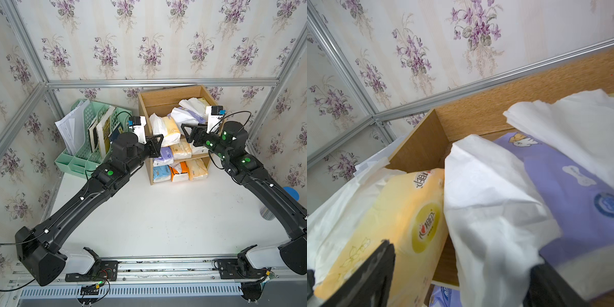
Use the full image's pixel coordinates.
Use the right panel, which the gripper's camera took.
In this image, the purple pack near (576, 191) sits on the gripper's right.
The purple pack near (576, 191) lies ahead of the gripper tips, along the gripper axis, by 1 in.
